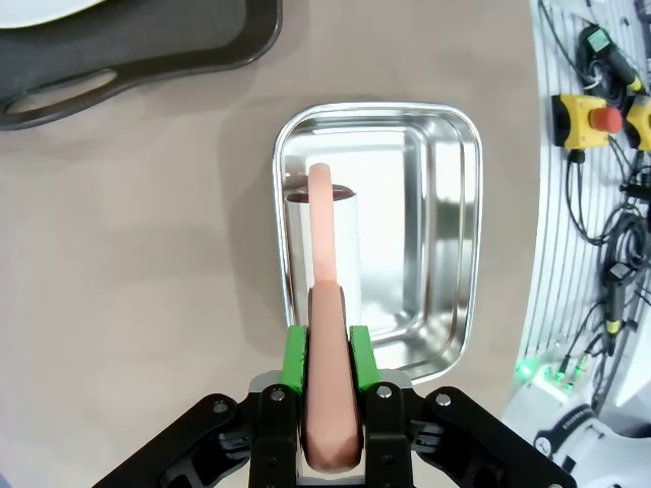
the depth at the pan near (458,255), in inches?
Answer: About 9.7 in.
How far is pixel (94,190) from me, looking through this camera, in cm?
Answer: About 20.9 cm.
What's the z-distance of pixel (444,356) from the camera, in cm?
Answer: About 25.6 cm.
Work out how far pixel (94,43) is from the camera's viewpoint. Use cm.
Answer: About 17.9 cm.
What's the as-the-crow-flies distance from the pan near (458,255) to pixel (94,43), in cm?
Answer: About 28.6 cm.
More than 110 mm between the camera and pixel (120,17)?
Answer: Yes.
